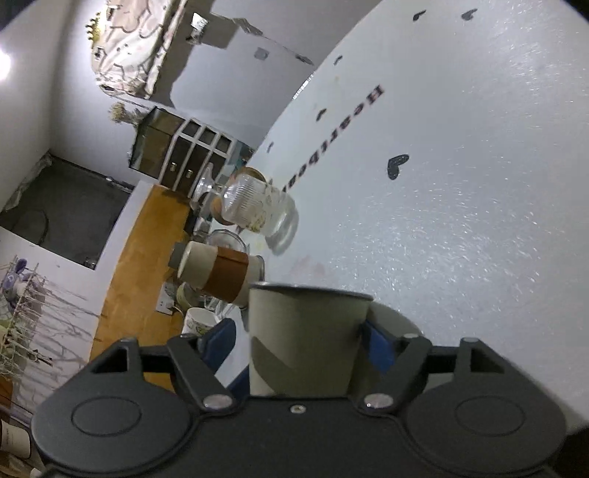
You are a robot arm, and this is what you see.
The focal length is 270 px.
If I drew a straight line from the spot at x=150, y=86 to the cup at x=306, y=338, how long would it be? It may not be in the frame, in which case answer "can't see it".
~1.404 m

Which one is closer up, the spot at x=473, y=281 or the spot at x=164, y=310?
the spot at x=473, y=281

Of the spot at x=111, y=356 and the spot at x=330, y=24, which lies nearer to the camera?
the spot at x=111, y=356

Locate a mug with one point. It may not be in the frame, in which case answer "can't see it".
x=197, y=322

